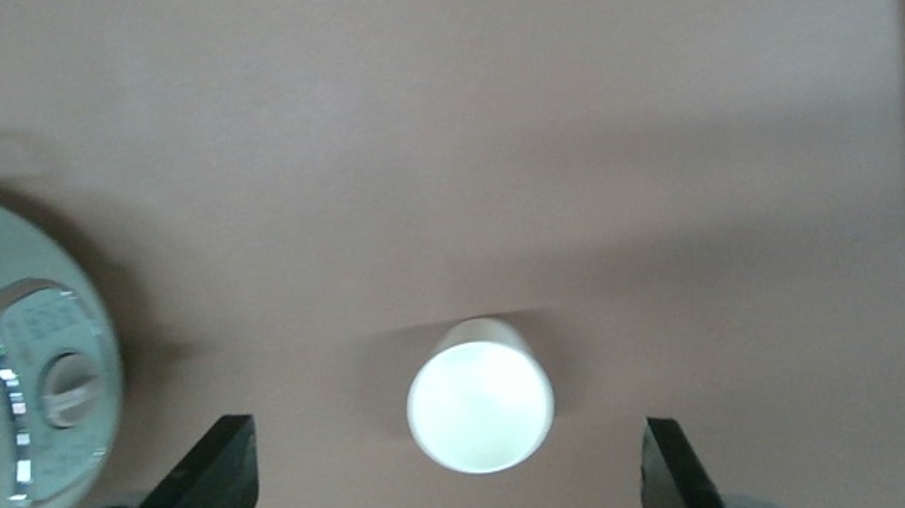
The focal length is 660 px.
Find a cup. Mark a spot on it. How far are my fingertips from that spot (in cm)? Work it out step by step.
Where the fingertips would meet: at (448, 452), depth ~ 16.4 cm
Cup: at (482, 395), depth ~ 36.0 cm
Forward = object depth - fingertip depth = 36.0 - 16.4 = 19.6 cm
Right of the fingertips ~ 0.6 cm
Down from the fingertips ~ 4.3 cm
Total distance = sqrt(forward**2 + right**2 + down**2) = sqrt(19.6**2 + 0.6**2 + 4.3**2) = 20.1 cm
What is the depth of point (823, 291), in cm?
44.2
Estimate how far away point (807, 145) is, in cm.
43.0
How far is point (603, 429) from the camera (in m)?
0.45
